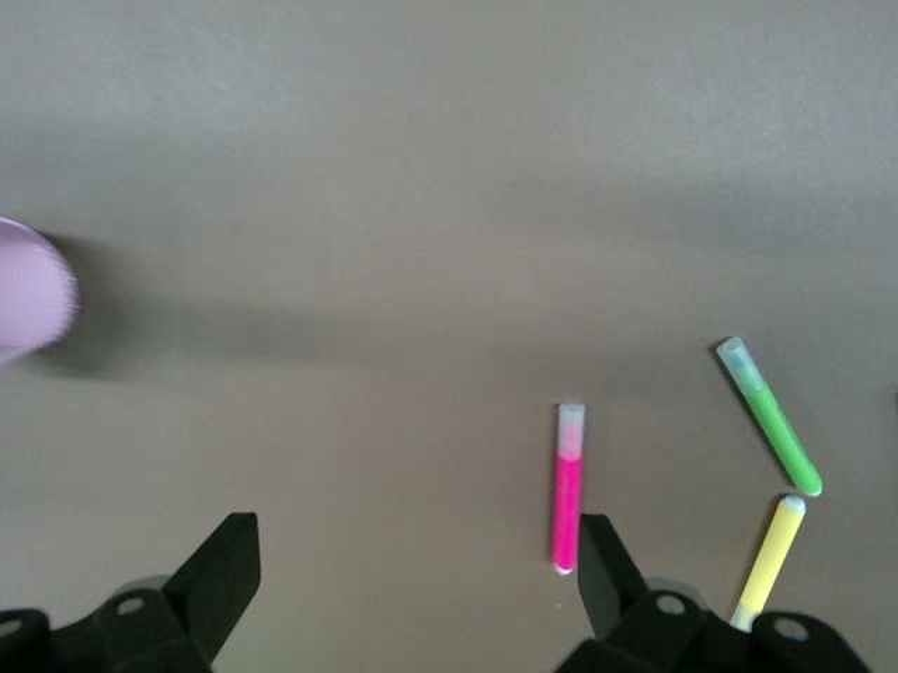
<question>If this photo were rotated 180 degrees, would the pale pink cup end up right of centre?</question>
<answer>Yes</answer>
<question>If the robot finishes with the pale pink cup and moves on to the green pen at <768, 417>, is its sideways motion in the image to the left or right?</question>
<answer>Right</answer>
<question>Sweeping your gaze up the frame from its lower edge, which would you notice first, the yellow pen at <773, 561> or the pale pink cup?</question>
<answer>The yellow pen</answer>
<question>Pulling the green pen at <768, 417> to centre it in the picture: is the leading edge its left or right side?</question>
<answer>Left</answer>
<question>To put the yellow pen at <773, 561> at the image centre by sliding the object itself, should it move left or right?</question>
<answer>Left</answer>
